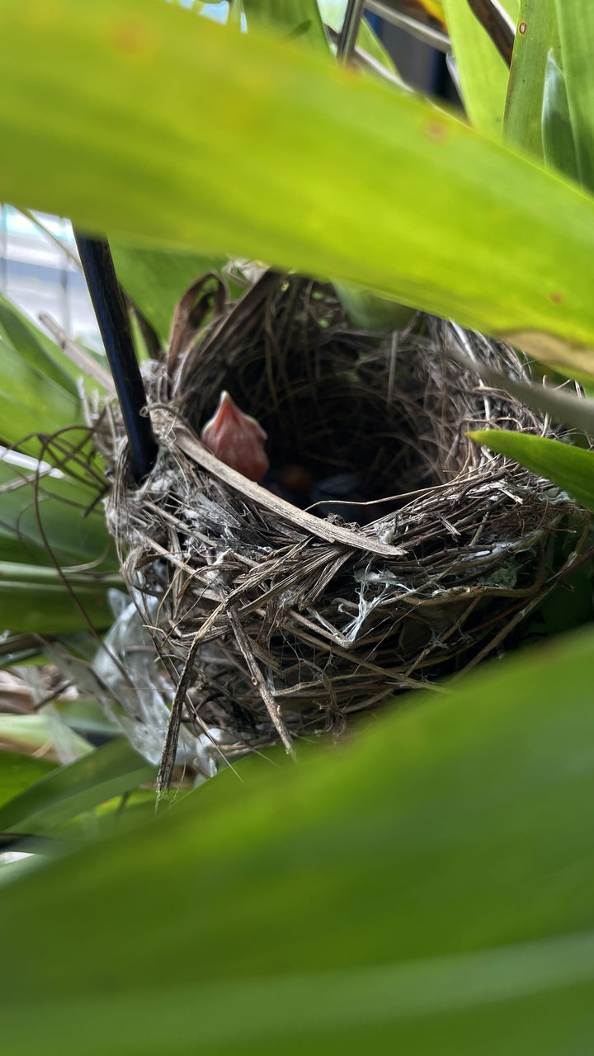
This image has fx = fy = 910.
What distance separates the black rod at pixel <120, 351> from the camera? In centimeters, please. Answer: 19.4 cm
